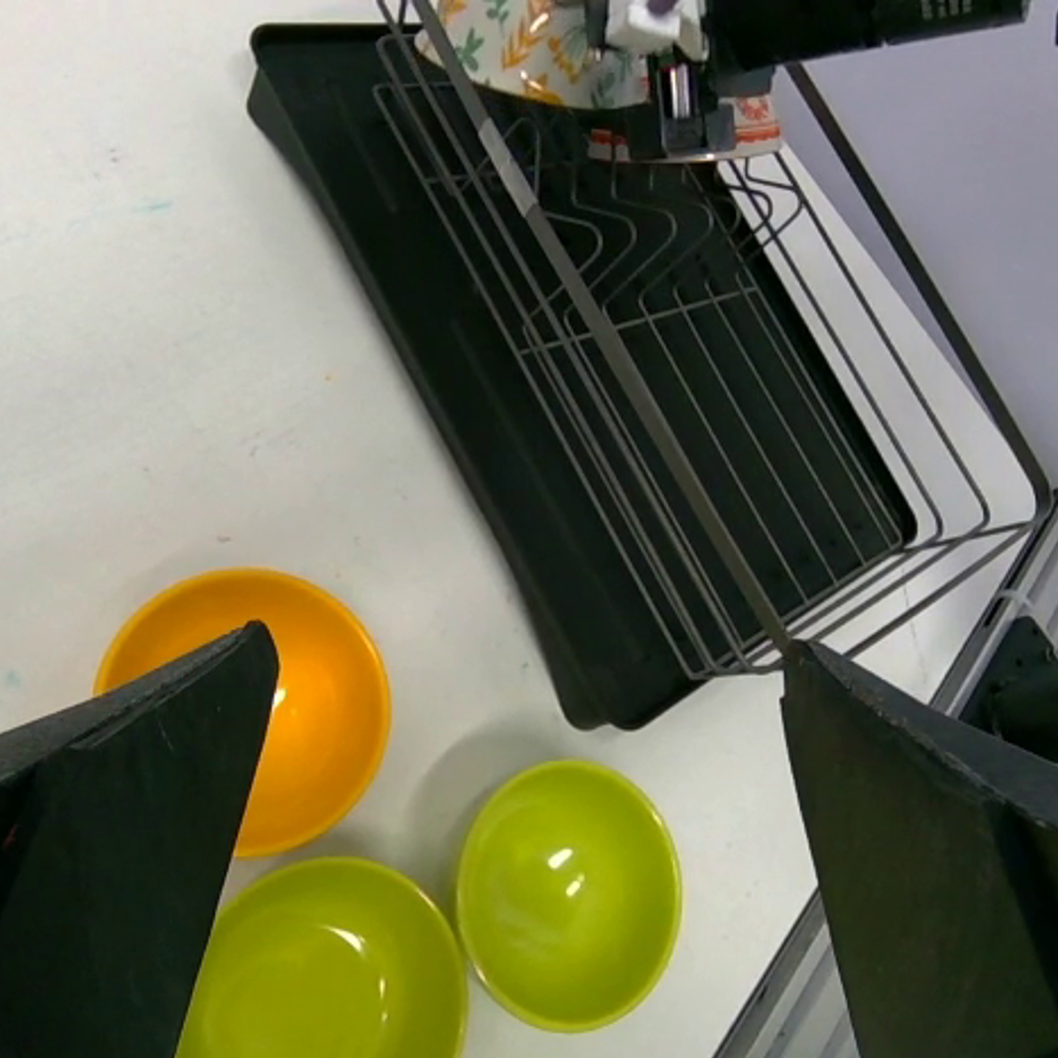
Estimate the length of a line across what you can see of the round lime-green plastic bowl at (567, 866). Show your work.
Physical size ~ 10.9 cm
Opposite edges: (568, 762), (568, 1029)
Size in pixels = 1029 - 762 = 267 px
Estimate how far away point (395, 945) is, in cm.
37.4
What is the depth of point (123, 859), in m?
0.100
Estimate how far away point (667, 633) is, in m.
0.473
